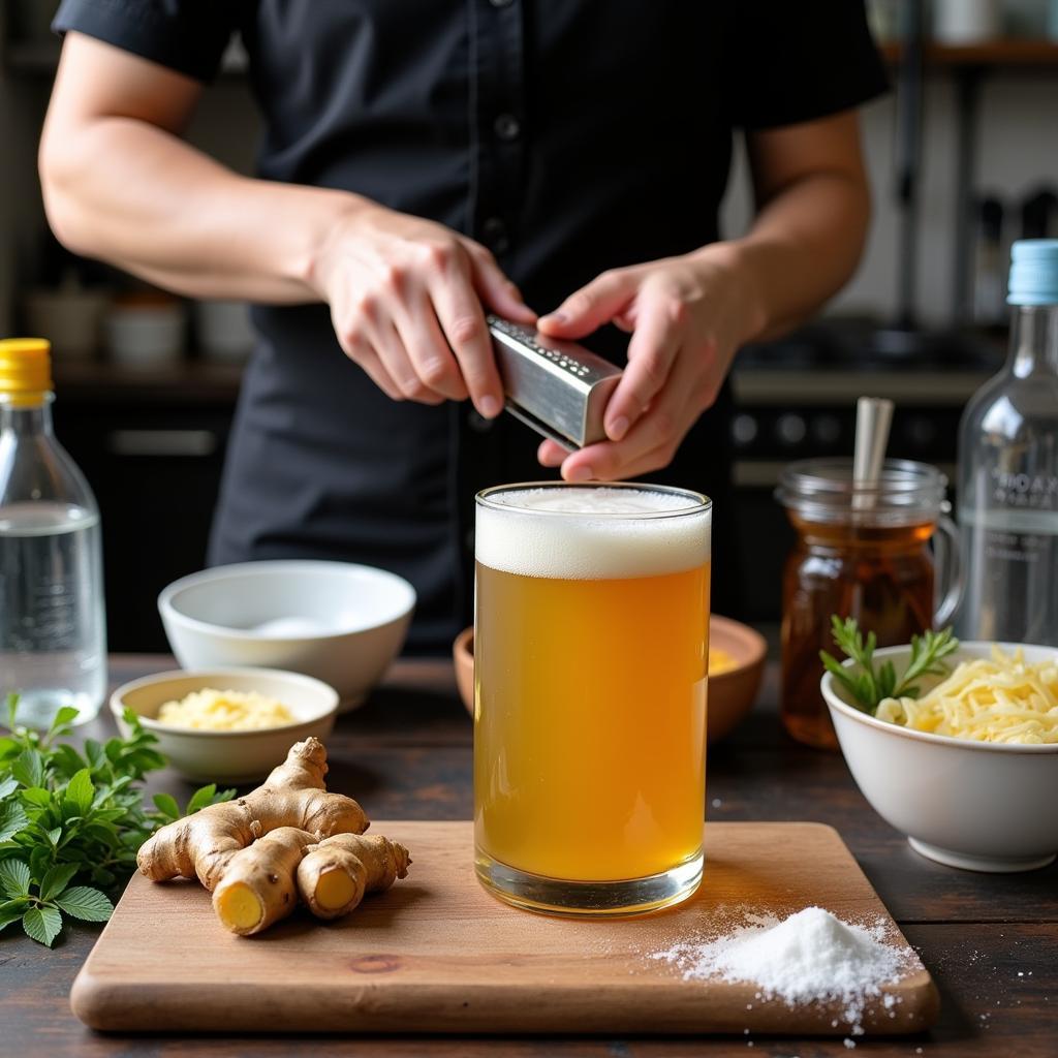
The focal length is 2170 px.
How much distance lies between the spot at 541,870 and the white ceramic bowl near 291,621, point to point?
around 32.3 cm

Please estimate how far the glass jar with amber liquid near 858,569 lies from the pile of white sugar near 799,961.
around 27.6 cm

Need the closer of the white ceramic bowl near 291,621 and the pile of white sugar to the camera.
the pile of white sugar

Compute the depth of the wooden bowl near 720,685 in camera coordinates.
around 94.5 cm

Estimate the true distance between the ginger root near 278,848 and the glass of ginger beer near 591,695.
around 12.3 cm

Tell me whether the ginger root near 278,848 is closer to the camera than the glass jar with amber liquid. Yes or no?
yes

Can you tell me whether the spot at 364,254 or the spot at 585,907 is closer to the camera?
the spot at 585,907

